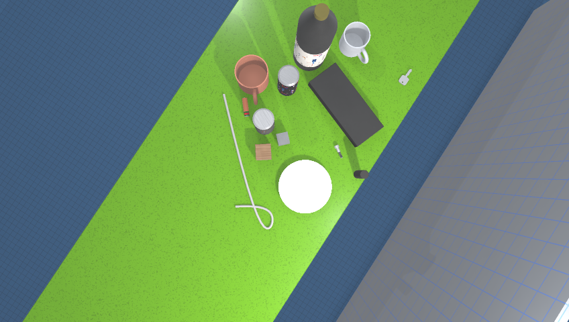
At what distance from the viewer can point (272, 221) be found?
43.58 inches

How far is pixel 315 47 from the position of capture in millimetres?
922

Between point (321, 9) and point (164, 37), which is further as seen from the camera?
point (164, 37)

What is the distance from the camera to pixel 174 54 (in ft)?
5.78

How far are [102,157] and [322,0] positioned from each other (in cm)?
115.6

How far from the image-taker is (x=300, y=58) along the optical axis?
1.04 m

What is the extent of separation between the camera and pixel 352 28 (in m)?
1.09

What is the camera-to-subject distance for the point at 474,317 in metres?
0.94

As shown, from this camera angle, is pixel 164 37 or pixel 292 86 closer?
pixel 292 86

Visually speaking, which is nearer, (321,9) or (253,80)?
(321,9)

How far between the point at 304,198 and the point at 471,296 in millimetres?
477

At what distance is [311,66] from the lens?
3.555 ft

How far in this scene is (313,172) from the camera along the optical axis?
1.11 meters

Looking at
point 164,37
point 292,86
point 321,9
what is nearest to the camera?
point 321,9

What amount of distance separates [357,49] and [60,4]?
4.611 feet

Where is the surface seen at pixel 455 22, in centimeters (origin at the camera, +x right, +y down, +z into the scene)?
(48.3, -39.0, 114.3)

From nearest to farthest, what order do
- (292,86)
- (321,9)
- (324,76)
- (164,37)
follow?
(321,9) → (292,86) → (324,76) → (164,37)

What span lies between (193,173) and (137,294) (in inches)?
14.12

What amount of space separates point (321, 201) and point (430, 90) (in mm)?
963

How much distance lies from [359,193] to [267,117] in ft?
2.93

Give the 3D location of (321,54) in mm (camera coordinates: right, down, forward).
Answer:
(91, -259, 988)

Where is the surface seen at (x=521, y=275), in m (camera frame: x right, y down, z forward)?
(0.513, 0.248, 0.879)

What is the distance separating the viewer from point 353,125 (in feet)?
3.57
